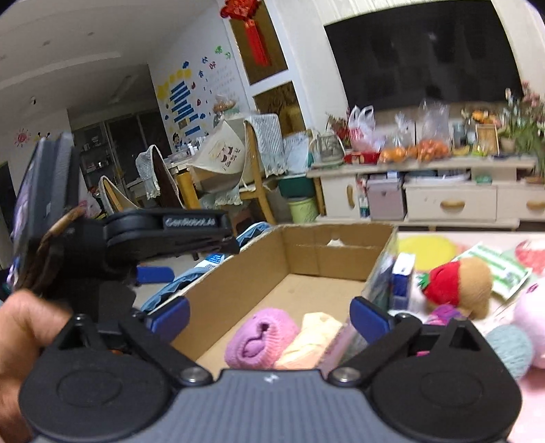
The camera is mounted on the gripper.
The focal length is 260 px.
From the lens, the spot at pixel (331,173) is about 142 cm away.
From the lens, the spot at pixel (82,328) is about 7 cm away.
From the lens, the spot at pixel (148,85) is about 301 cm away.
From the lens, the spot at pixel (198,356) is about 30 cm away.
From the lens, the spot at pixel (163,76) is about 230 cm away.
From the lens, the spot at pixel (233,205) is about 194 cm away.
